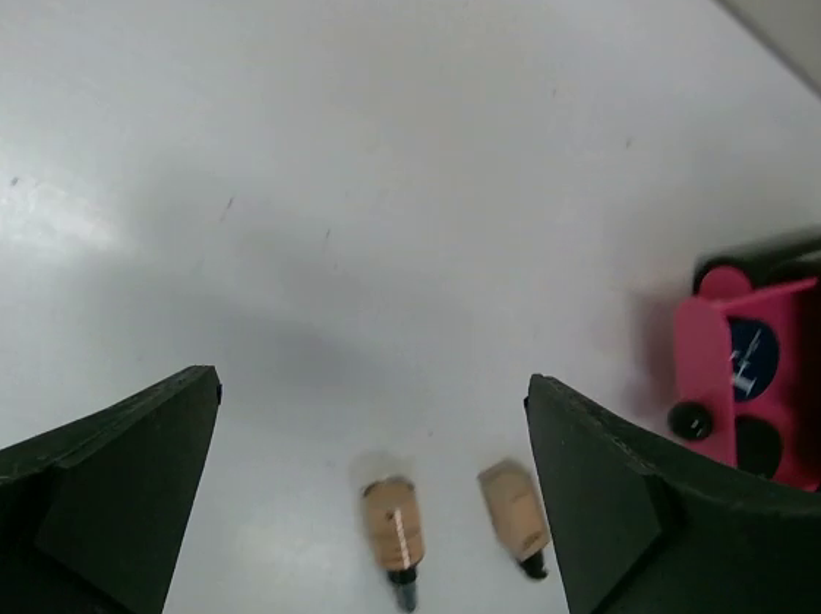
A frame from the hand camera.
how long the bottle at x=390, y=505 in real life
9.7 centimeters.
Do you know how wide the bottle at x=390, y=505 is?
3.3 centimeters.
